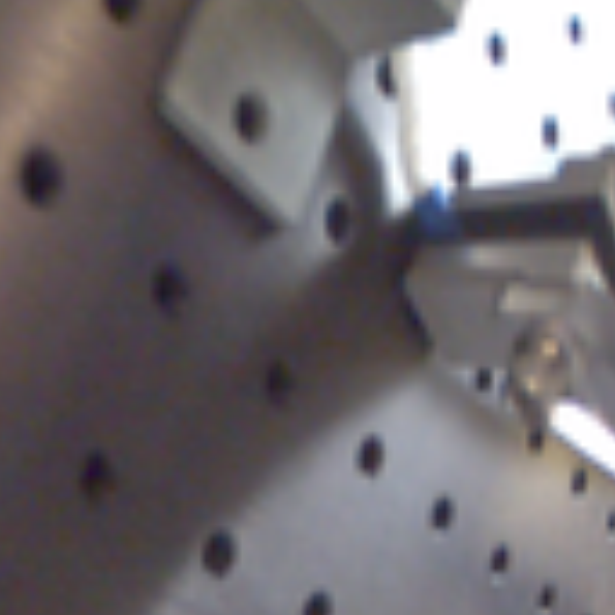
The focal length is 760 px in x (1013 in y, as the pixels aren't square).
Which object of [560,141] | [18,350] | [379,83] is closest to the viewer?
[18,350]

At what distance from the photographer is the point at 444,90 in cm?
15.2

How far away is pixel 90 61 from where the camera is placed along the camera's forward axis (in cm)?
10.6

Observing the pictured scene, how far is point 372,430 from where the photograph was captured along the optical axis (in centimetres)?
14.4

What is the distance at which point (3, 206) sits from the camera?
0.099 metres

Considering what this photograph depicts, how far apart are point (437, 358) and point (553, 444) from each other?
0.154 ft

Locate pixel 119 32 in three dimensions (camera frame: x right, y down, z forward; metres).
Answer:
(-0.028, -0.031, 0.109)

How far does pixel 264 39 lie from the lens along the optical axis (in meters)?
0.120

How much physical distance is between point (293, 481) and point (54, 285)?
1.98 inches

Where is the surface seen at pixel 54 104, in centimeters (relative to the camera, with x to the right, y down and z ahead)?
(-3.6, -2.2, 10.3)

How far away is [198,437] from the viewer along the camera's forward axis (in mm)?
121

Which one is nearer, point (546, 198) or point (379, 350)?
point (546, 198)

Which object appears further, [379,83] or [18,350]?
[379,83]

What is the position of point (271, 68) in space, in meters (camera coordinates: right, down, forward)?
(-0.006, -0.029, 0.122)

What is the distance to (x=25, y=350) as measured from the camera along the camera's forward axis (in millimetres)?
102

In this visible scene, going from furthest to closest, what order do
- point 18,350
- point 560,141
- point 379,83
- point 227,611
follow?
point 560,141 > point 379,83 > point 227,611 > point 18,350

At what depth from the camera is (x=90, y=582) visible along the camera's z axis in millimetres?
110

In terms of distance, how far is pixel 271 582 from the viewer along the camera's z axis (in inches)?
5.15

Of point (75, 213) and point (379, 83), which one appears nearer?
point (75, 213)

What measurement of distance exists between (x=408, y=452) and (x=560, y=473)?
57 mm

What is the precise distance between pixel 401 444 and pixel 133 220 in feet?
0.213

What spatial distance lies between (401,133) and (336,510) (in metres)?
0.054

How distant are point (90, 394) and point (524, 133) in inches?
4.30
